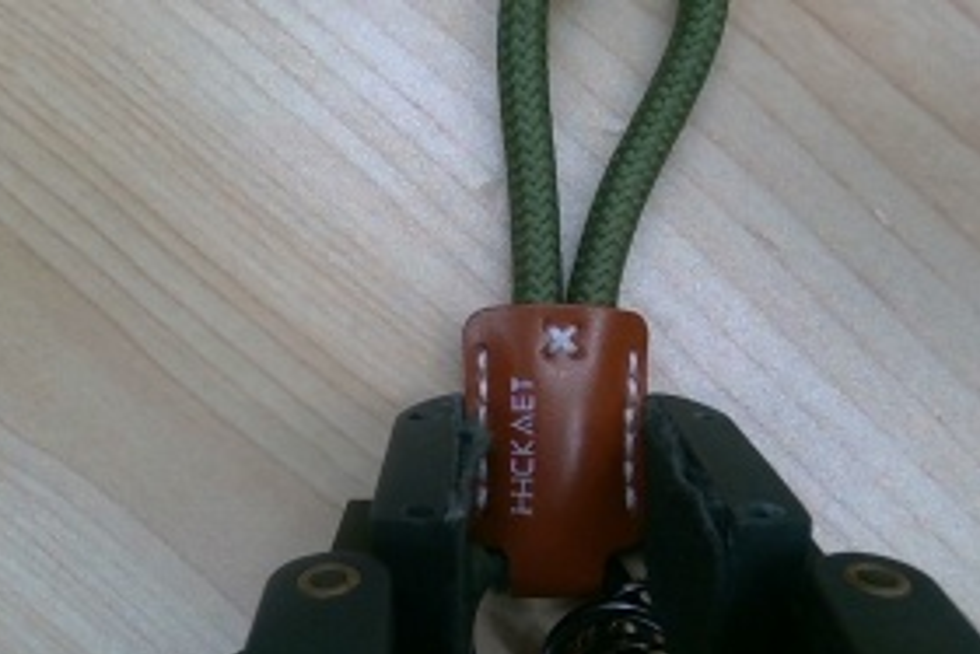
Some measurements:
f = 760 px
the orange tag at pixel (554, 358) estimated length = 3 cm
